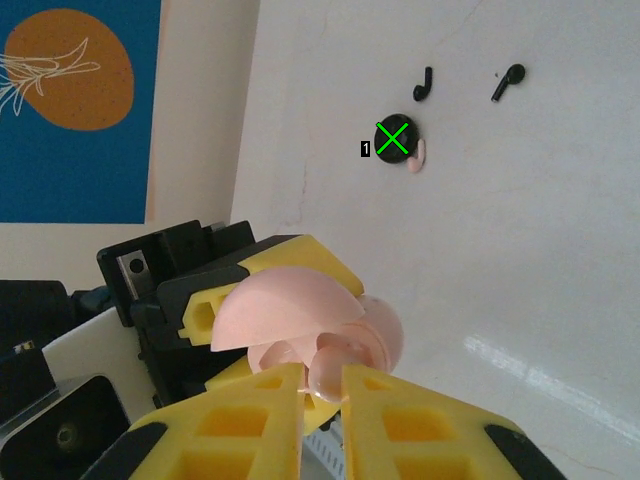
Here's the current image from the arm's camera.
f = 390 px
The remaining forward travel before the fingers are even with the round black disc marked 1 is three hundred twenty-two millimetres.
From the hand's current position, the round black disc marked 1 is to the right.
